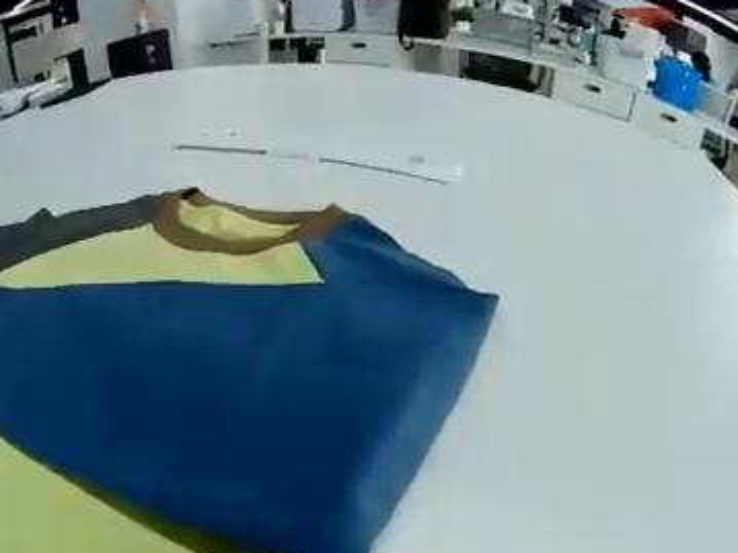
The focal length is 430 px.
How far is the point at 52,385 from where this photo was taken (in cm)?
15.4

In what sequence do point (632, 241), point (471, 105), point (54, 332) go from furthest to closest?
point (471, 105) → point (632, 241) → point (54, 332)

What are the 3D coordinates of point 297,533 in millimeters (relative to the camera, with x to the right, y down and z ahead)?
(-20, 75, 110)

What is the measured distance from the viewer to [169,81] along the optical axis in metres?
0.88

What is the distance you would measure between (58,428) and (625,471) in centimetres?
23.3

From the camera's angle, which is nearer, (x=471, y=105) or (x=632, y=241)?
(x=632, y=241)

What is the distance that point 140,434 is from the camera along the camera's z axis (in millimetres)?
139

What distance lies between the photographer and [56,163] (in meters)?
0.44

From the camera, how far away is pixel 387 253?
24.4cm

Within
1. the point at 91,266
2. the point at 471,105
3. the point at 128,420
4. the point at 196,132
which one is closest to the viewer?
the point at 128,420

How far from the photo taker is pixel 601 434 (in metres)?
0.15

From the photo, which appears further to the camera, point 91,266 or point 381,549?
point 91,266

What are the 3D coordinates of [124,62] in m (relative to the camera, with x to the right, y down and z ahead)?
(-1.451, -1.424, 2.181)

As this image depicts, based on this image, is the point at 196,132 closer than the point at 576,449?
No

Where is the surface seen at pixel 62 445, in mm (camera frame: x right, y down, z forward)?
(-122, 62, 132)

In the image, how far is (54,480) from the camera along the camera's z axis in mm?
120

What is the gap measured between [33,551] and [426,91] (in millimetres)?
750

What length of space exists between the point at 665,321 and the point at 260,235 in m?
0.25

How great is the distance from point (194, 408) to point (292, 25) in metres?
2.46

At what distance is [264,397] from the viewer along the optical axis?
156 mm

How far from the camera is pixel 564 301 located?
8.94 inches

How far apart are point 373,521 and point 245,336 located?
0.331ft

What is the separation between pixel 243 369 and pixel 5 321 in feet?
0.52
